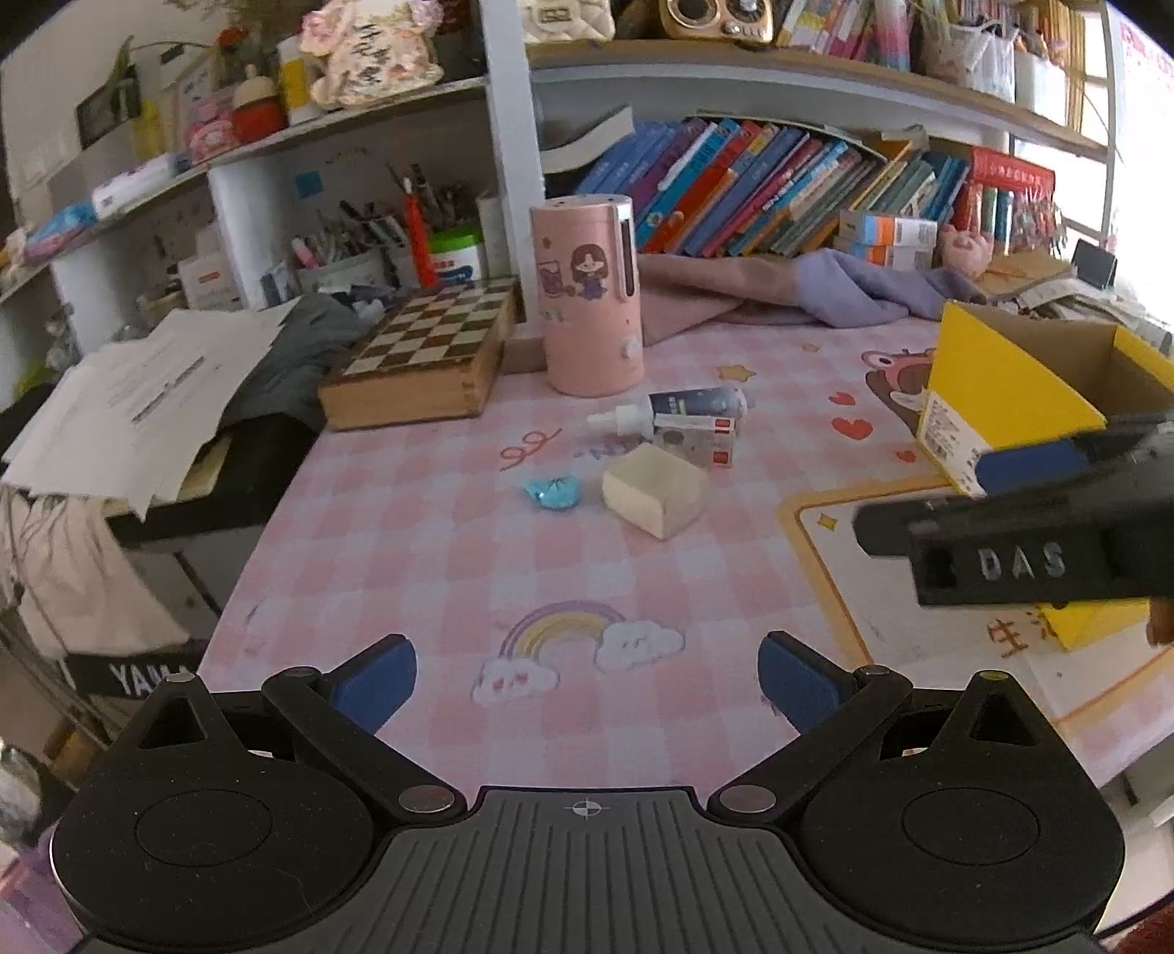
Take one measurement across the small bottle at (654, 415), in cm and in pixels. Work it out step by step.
Real span ≈ 11.3 cm
Endpoints: (592, 429), (746, 397)
Span in the image = sqrt((746 - 592)^2 + (429 - 397)^2) = 157 px
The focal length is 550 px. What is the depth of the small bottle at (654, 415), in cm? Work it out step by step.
Depth = focal length * real span / span in the image = 550 * 11.3 / 157 = 39.6 cm
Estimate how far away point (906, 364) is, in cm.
47.9
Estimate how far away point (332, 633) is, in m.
0.279
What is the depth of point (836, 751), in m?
0.067
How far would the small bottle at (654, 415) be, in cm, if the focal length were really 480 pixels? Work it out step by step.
Depth = focal length * real span / span in the image = 480 * 11.3 / 157 = 34.5 cm
